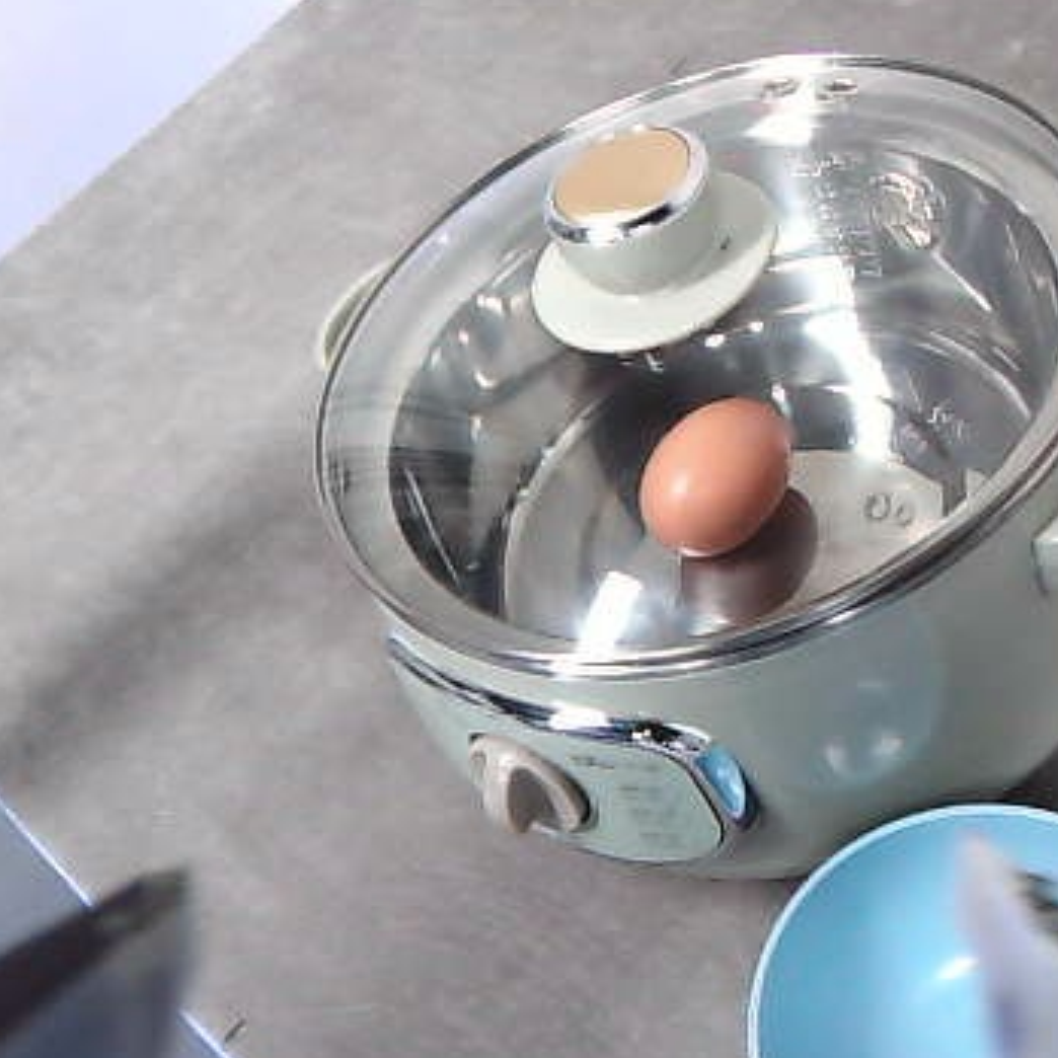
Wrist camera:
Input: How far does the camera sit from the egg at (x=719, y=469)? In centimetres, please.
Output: 43.4 centimetres
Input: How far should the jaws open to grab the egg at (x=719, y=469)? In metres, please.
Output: 0.046 metres
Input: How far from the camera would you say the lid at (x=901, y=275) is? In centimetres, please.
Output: 44.9 centimetres
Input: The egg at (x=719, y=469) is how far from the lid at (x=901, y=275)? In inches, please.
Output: 3.6 inches
